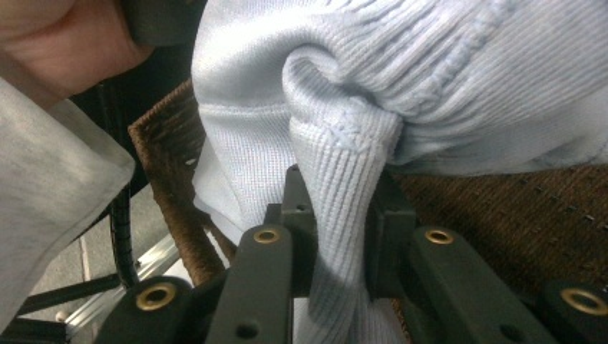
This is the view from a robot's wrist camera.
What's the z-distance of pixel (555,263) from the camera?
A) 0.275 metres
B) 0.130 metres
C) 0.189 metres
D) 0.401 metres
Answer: C
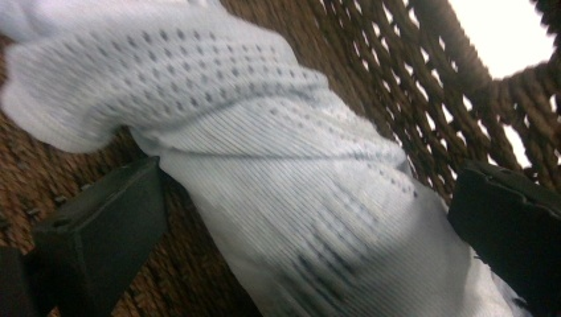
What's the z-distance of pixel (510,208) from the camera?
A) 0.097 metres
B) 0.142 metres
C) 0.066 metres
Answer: C
